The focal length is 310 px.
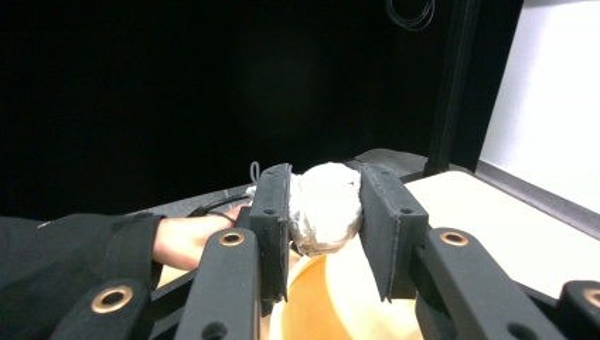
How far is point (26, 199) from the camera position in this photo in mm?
1141

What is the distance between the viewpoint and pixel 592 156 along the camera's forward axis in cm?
122.5

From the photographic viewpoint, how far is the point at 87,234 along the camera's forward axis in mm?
265

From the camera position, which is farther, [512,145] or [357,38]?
[512,145]

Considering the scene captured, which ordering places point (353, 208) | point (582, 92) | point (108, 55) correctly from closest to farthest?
point (353, 208)
point (108, 55)
point (582, 92)

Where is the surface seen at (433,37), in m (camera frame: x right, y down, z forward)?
(0.604, -0.594, 1.376)

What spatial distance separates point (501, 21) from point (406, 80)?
1.490ft

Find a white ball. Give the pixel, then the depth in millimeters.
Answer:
(324, 207), 103 millimeters

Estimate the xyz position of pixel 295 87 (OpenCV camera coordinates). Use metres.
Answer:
(-0.019, -0.364, 1.360)

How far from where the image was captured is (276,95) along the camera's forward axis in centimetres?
134.5

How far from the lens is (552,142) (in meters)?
1.348

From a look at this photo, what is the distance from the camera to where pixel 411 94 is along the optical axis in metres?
1.545

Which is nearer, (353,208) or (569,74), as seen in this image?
(353,208)

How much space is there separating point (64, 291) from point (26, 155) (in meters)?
1.148

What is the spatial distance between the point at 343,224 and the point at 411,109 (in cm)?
161.8

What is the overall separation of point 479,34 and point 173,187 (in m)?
1.429

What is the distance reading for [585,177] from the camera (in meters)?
1.262

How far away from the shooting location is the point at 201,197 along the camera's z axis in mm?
1420
